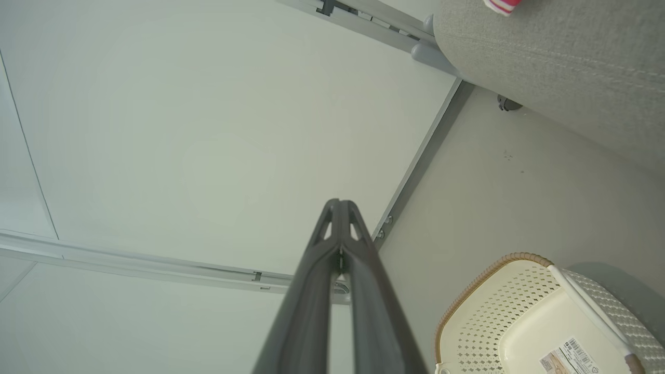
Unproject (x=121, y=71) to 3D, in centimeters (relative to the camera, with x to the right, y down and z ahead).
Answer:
(-54.3, -30.1, 64.0)

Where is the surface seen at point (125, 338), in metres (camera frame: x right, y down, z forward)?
(-0.722, 0.537, 0.868)

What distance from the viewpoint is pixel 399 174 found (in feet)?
2.870

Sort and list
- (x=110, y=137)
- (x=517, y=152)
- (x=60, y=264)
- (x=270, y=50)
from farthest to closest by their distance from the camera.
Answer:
(x=60, y=264) → (x=110, y=137) → (x=270, y=50) → (x=517, y=152)

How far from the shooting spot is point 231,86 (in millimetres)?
685

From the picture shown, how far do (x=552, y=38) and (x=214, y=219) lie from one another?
3.182 ft

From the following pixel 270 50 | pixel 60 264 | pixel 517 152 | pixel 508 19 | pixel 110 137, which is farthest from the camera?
pixel 60 264

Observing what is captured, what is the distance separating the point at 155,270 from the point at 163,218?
0.208 m

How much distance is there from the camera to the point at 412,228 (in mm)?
892

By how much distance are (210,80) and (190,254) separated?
68.8cm

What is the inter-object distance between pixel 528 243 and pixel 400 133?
1.453ft

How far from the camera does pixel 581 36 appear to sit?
0.561 ft

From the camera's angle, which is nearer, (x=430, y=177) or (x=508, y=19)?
(x=508, y=19)

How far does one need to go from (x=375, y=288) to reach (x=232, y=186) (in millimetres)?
856

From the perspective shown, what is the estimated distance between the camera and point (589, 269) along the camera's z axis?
1.284ft

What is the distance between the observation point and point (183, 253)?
39.19 inches

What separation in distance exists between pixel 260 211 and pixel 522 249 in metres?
0.763

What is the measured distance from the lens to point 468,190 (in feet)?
2.235

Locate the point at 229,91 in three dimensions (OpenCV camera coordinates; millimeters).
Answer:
(-275, -261, 692)

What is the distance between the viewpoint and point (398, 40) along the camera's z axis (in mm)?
652

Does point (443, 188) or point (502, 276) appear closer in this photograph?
point (502, 276)

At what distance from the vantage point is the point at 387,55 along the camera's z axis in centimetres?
67.0

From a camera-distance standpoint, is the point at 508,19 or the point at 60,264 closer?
the point at 508,19
